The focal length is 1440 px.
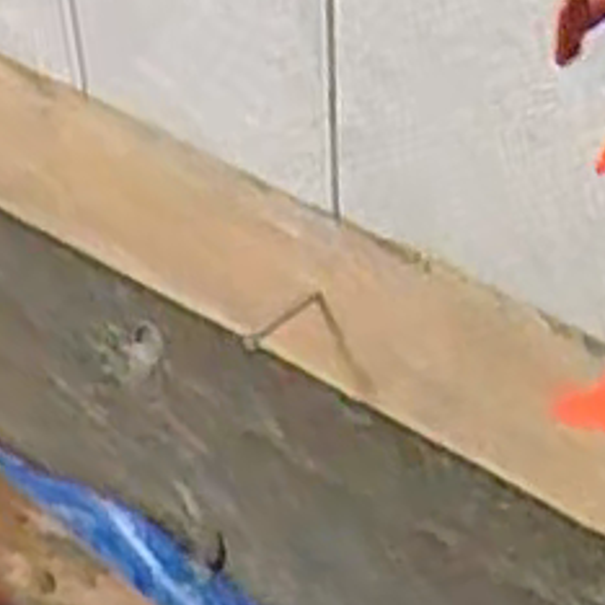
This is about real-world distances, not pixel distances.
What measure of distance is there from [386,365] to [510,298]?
82 mm

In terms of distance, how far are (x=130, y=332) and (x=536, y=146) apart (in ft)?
1.15

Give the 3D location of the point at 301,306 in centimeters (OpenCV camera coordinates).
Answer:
(-0.1, 0.2, 64.2)

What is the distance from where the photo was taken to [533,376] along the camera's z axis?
574 millimetres

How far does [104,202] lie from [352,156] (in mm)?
172

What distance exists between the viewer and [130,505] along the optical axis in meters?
0.89

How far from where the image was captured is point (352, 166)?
582mm

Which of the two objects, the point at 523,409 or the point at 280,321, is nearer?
the point at 523,409

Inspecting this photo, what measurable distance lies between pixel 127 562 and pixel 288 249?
33.6cm

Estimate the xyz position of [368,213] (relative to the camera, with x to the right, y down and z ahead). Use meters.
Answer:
(0.027, -0.037, 0.590)

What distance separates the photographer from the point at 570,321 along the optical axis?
547 millimetres

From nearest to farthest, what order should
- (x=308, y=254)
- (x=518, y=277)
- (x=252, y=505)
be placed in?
(x=518, y=277) → (x=308, y=254) → (x=252, y=505)

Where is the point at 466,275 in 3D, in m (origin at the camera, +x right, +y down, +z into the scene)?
(0.066, -0.011, 0.575)

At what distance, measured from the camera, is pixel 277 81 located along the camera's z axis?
1.925ft

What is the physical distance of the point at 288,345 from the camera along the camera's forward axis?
0.66m

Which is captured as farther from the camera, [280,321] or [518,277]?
[280,321]

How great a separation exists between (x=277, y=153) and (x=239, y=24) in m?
0.06

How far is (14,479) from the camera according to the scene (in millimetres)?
927

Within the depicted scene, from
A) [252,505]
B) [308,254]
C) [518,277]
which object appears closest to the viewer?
[518,277]

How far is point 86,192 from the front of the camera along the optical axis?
2.330 feet

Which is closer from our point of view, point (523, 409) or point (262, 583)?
point (523, 409)

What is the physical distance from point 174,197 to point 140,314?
0.14 m

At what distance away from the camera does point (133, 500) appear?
34.98 inches
